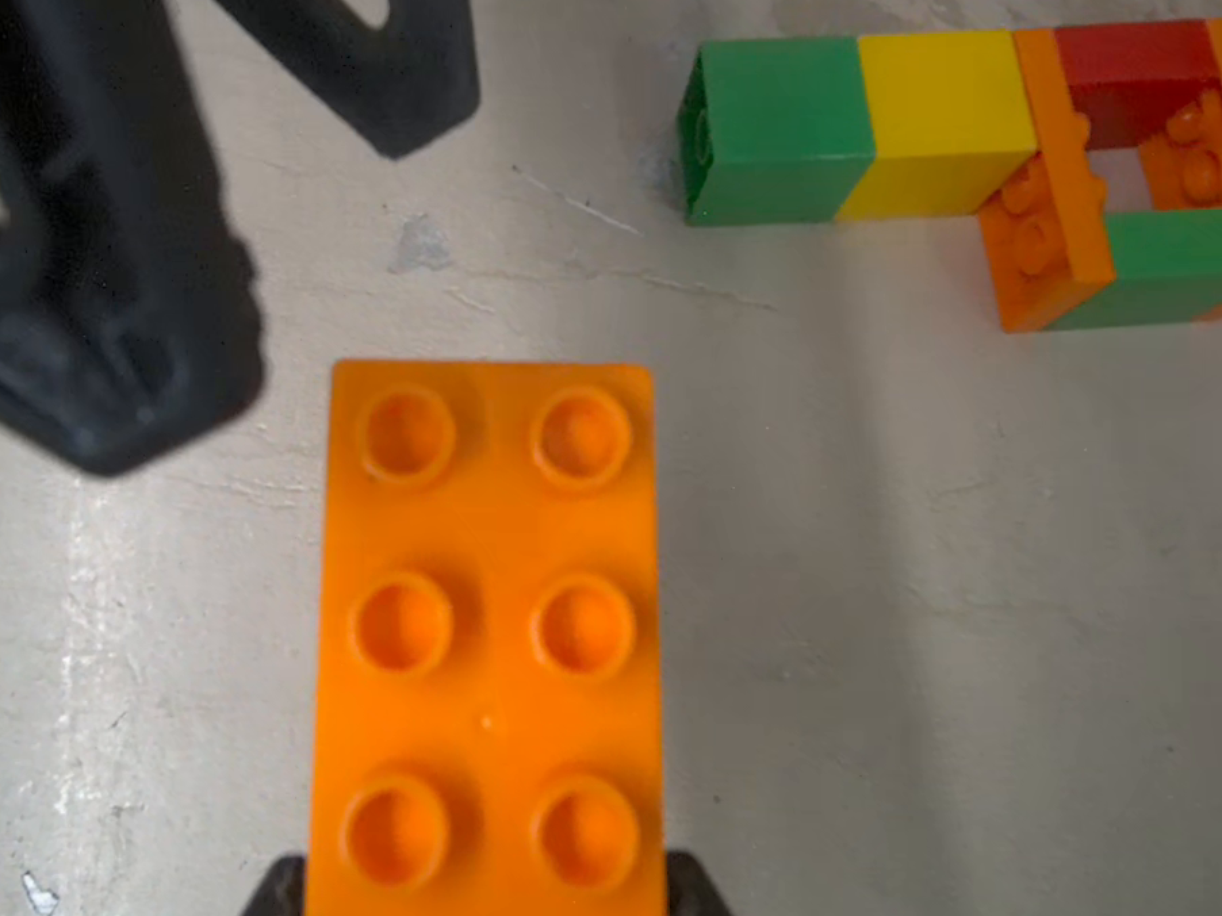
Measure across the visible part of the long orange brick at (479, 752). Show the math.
True span ~ 3.3 cm
Edge pixels: (314, 751), (662, 755)
Apparent span = sqrt((662 - 314)**2 + (755 - 751)**2) = 348 px
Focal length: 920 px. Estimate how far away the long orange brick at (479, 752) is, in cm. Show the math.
Distance from the camera = focal length * true span / apparent span = 920 * 3.3 / 348 = 8.7 cm
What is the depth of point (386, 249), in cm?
24.6
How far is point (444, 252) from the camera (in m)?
0.246
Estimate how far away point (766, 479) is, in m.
0.230
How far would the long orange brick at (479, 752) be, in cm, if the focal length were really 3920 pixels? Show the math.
Distance from the camera = focal length * true span / apparent span = 3920 * 3.3 / 348 = 37.2 cm
